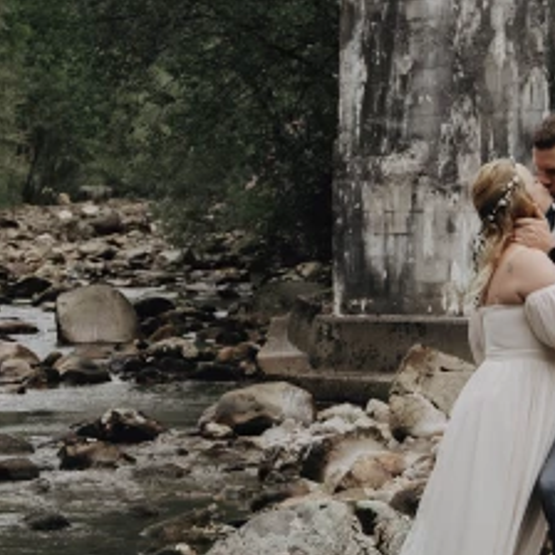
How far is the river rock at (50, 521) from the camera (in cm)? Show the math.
Edges: (26, 522), (69, 522)
Real span ≈ 29.0 cm
Span in pixels = 69 - 26 = 43 px
Focal length ≈ 1930 px
Distance = focal length × real span / span in pixels = 1930 × 29.0 / 43 = 1301.6 cm
